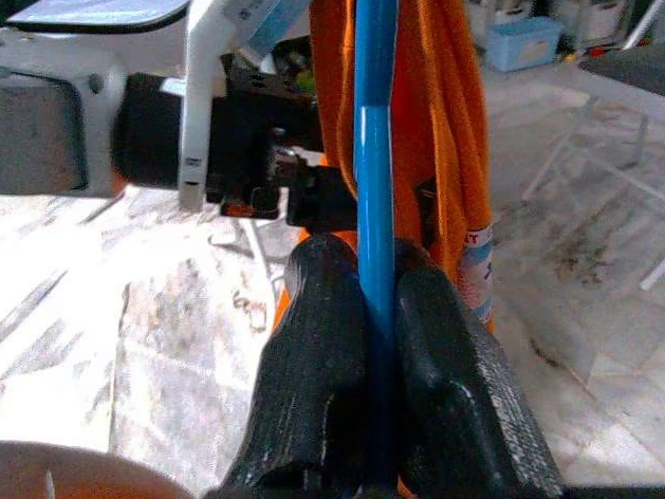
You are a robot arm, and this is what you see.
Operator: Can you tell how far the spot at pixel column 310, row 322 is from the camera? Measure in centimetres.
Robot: Around 6.5 centimetres.
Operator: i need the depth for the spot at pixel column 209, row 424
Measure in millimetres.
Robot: Around 883 millimetres.
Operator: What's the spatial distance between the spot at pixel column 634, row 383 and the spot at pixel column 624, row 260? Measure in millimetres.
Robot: Around 330 millimetres.
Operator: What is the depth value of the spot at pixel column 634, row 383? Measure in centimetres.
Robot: Around 81.5 centimetres.
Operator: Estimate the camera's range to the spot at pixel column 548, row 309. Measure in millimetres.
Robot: Around 952 millimetres.
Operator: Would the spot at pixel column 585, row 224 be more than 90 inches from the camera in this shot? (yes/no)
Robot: No.
